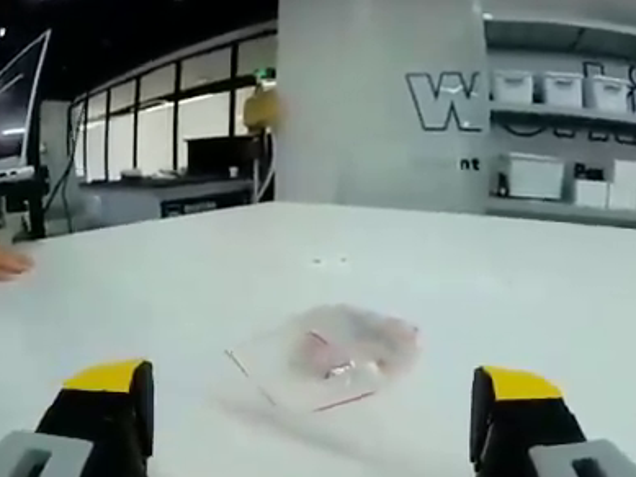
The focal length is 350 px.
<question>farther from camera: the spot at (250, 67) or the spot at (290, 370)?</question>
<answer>Probably the spot at (250, 67).</answer>
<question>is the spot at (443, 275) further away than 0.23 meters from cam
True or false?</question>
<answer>true</answer>
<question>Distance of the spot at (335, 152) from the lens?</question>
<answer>Roughly 3.72 meters.</answer>
